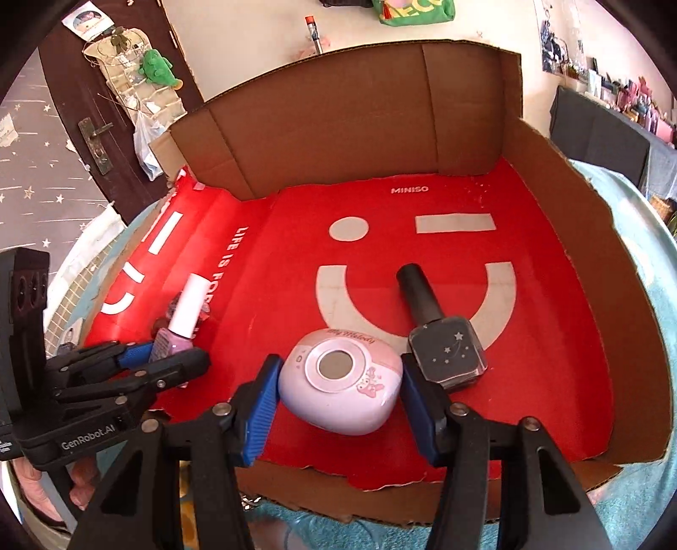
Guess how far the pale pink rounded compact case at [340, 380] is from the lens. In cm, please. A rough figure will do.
10 cm

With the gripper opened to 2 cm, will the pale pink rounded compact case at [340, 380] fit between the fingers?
Nope

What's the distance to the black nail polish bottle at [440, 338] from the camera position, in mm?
116 mm

